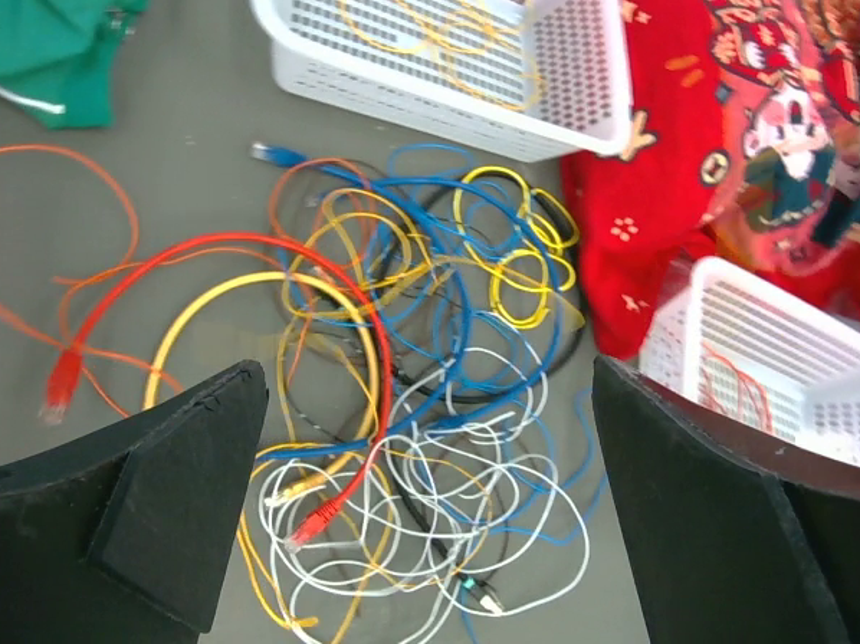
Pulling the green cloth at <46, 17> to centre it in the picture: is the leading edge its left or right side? right
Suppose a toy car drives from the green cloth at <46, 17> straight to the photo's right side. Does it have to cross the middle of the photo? yes
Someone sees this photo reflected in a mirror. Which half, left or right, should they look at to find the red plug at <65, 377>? right
